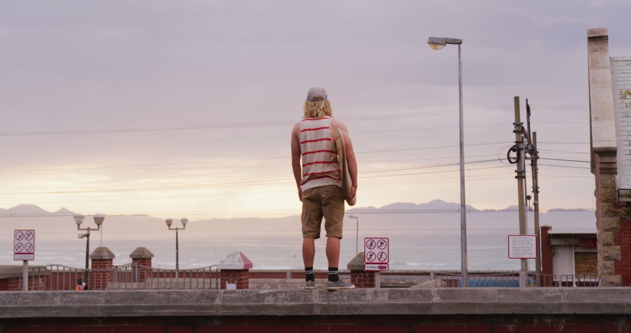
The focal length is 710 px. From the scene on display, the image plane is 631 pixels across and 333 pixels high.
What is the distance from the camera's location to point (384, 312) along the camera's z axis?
21.4 feet

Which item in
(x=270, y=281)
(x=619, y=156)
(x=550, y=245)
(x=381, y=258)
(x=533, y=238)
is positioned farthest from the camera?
(x=550, y=245)

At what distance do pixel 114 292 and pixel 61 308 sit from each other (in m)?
0.50

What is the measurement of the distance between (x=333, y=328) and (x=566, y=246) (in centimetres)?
3398

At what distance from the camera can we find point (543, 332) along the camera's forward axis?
662 cm

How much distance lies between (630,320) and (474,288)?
147 cm

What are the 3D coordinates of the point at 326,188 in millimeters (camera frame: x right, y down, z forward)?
(108, 225, 7141)

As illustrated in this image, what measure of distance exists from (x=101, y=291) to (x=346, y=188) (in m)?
2.55

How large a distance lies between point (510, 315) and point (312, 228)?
209cm

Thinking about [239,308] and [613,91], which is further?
[613,91]

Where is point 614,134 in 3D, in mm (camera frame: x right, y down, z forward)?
(7311, -777, 17406)

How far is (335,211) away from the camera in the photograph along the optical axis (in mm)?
7176

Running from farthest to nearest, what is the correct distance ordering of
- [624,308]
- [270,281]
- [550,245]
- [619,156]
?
[550,245]
[270,281]
[619,156]
[624,308]

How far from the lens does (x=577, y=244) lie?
123 ft

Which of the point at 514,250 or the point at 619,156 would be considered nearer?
the point at 514,250

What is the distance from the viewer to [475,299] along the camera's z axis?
6.56 m

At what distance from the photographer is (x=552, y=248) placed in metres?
38.3

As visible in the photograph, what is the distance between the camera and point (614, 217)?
55.5ft

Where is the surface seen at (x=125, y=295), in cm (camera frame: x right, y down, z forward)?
(-178, 122, 670)

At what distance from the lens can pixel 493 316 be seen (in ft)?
21.8

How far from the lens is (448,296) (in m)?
6.59

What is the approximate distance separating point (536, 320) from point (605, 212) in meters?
11.5
